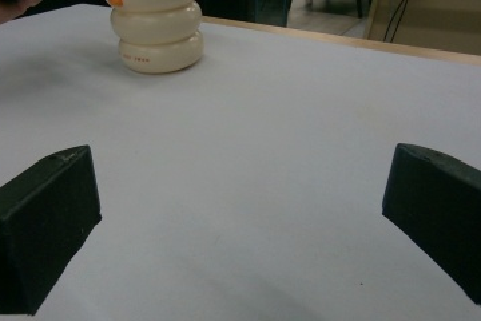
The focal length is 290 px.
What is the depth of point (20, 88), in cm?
32.2
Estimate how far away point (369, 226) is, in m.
0.16
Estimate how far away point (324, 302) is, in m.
0.13
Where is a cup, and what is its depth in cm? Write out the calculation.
Location: (156, 42)
Edge pixels: (118, 36), (201, 36)
Size in the image = 201 − 118 = 83 px
Physical size ≈ 9.2 cm
Depth = focal length × physical size / size in the image = 290 × 9.2 / 83 = 32.1 cm
